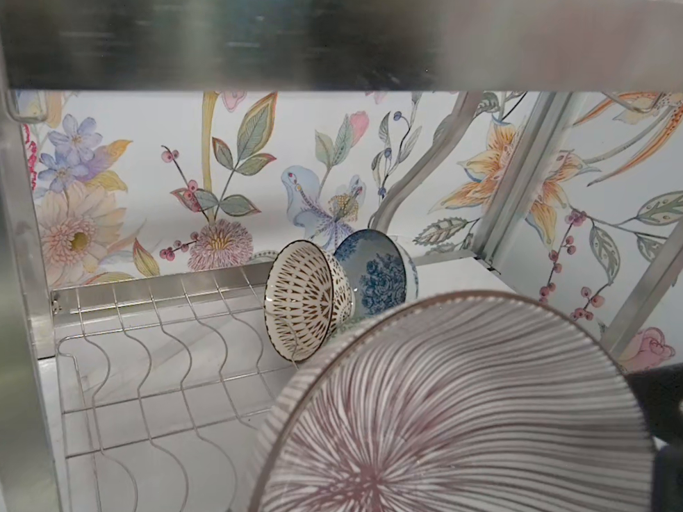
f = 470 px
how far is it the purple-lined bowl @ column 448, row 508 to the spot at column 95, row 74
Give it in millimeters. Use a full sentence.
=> The distance from the purple-lined bowl @ column 448, row 508 to the spot at column 95, row 74 is 150 millimeters.
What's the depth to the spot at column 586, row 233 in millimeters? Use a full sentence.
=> The picture puts the spot at column 586, row 233 at a depth of 748 millimeters.
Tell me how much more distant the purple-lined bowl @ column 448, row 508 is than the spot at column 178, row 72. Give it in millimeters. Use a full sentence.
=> In this image, the purple-lined bowl @ column 448, row 508 is behind the spot at column 178, row 72 by roughly 36 millimeters.
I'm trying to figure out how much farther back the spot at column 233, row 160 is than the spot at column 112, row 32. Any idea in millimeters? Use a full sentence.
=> The depth of the spot at column 233, row 160 minus the depth of the spot at column 112, row 32 comes out to 451 millimeters.
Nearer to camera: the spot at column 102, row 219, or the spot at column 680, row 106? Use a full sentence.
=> Measured from the camera, the closer of the spot at column 102, row 219 and the spot at column 680, row 106 is the spot at column 102, row 219.
